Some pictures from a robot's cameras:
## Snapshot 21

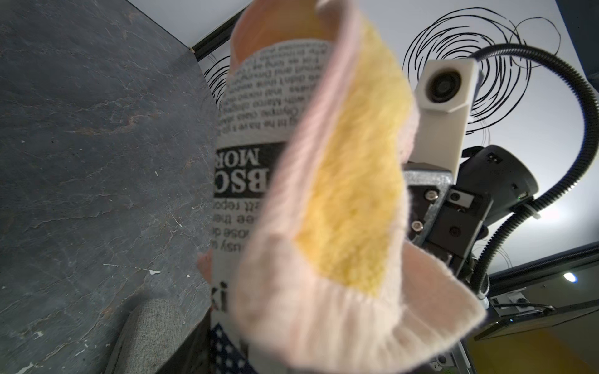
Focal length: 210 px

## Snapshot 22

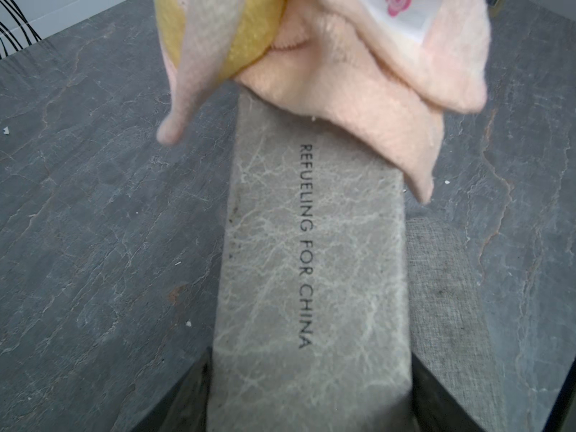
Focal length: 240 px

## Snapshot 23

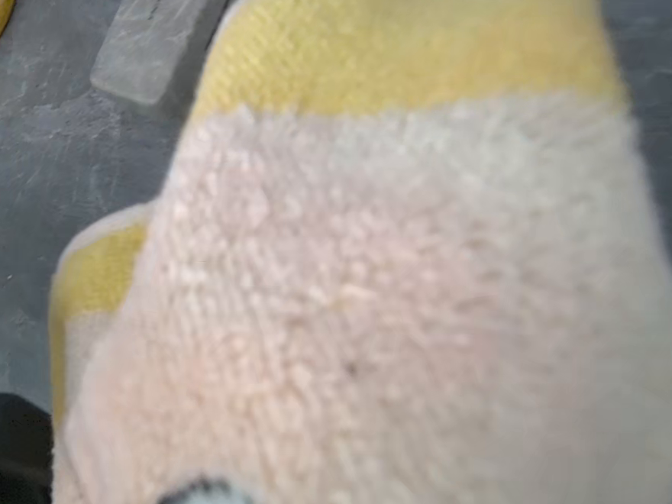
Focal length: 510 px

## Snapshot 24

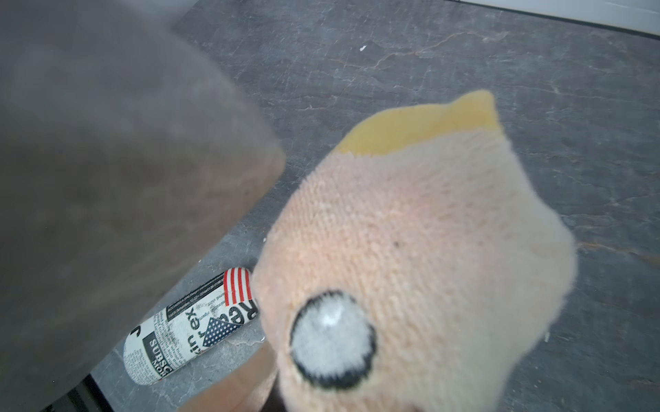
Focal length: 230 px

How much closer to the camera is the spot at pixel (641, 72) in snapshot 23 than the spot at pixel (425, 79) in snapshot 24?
10.1 cm.
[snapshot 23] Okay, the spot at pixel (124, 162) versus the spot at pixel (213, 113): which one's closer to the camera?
The spot at pixel (213, 113).
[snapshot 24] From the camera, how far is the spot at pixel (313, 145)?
33.5 cm.
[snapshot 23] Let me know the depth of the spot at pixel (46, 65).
36.6 cm.
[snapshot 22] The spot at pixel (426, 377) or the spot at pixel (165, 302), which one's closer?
The spot at pixel (426, 377).
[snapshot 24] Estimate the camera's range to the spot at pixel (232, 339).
26.7 cm.
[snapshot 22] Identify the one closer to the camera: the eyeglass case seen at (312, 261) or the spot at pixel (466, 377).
The eyeglass case seen at (312, 261).
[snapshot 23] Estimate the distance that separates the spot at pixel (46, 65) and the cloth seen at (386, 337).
41.4 cm.
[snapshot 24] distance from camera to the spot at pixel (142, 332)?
25.0 cm.
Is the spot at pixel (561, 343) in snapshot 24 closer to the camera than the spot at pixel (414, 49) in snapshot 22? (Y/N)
N.
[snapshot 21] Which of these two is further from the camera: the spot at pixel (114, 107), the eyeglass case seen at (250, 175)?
The spot at pixel (114, 107).
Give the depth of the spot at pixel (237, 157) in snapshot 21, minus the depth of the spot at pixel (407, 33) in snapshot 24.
-31.1 cm.
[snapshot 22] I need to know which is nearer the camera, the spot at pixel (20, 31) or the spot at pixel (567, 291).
The spot at pixel (567, 291).
